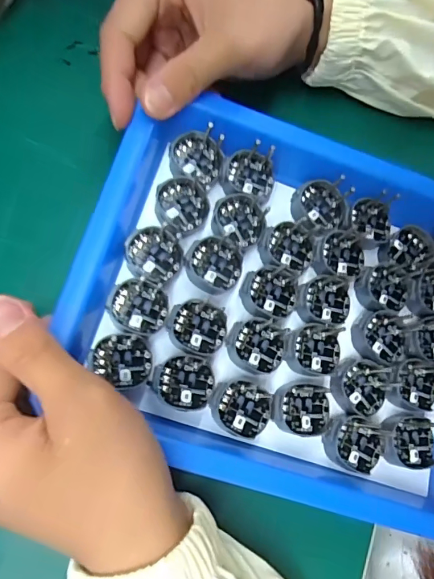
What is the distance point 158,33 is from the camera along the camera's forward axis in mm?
228

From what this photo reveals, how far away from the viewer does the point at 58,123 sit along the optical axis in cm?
25.5

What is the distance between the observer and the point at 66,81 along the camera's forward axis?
263mm

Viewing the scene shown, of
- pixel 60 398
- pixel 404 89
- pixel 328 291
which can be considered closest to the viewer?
pixel 60 398

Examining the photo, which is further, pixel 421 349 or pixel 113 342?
pixel 421 349

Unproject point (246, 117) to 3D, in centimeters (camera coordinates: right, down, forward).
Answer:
(1.5, -8.9, 23.1)

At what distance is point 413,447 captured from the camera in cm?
22.4

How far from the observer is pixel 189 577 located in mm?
152

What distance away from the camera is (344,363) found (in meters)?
0.228

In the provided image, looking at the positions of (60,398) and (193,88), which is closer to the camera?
(60,398)

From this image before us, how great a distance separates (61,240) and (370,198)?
0.170 meters

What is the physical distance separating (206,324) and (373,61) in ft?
0.570

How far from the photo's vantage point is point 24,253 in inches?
9.24

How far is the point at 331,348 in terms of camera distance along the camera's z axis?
0.743 ft

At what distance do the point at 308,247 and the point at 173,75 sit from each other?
10.7cm

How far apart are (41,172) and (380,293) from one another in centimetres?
19.7

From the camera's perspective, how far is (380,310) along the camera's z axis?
23.5 centimetres

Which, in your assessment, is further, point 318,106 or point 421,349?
point 318,106

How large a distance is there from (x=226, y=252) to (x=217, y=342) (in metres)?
0.046

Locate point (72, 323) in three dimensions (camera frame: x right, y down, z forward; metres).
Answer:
(-0.070, 0.016, 0.216)

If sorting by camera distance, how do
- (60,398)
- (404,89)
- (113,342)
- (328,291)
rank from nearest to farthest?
1. (60,398)
2. (113,342)
3. (328,291)
4. (404,89)

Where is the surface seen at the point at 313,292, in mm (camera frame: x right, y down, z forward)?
(50, 2, 231)

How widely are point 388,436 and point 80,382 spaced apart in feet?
0.507
